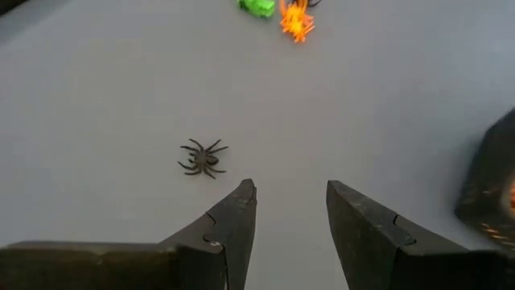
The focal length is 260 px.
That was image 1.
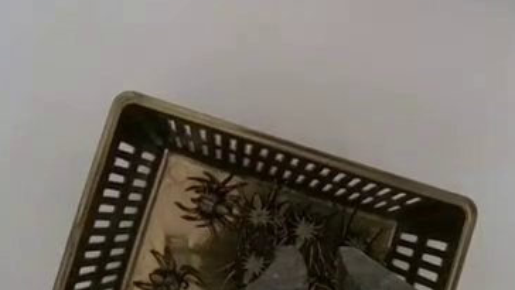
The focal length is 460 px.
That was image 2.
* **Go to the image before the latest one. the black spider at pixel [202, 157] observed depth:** 183 millimetres
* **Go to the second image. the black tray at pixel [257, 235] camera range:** 233 millimetres
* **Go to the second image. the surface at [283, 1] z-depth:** 250 millimetres
